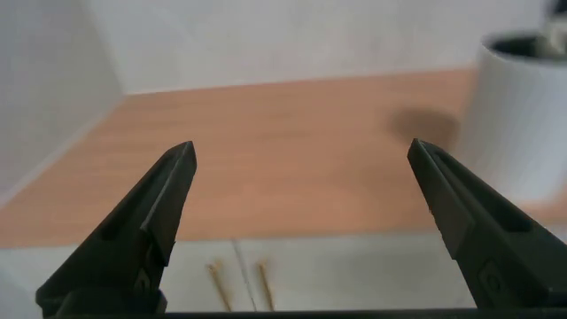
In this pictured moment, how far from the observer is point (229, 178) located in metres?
0.522

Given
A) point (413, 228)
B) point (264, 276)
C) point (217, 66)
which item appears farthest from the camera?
point (217, 66)

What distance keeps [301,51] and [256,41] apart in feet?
0.458

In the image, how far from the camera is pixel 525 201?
415 mm

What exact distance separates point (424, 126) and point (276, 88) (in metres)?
0.445

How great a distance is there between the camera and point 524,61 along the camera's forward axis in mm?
331

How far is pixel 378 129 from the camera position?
24.27 inches

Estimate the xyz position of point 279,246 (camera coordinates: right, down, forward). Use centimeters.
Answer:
(-0.6, 13.2, 45.0)

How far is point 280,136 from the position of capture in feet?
2.075

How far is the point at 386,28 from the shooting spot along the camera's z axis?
0.838 metres

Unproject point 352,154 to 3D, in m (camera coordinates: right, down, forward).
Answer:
(0.132, -0.016, 0.550)

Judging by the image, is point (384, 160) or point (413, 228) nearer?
point (413, 228)

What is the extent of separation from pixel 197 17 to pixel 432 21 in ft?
2.239

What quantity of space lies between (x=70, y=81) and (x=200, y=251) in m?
0.610

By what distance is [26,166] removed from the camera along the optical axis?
599 millimetres

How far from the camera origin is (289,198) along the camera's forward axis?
463 mm

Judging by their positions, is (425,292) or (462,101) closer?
(425,292)
